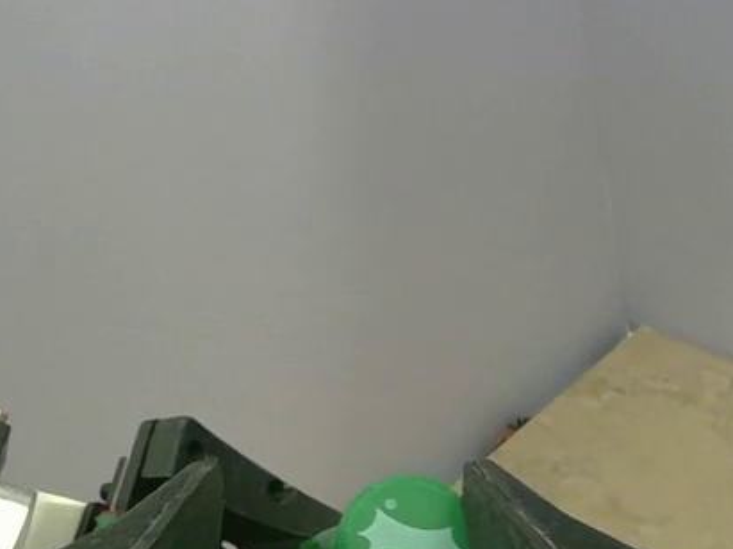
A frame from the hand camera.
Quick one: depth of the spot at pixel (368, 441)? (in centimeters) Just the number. 80.7
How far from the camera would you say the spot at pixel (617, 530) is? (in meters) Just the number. 0.748
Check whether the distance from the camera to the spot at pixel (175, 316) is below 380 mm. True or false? false
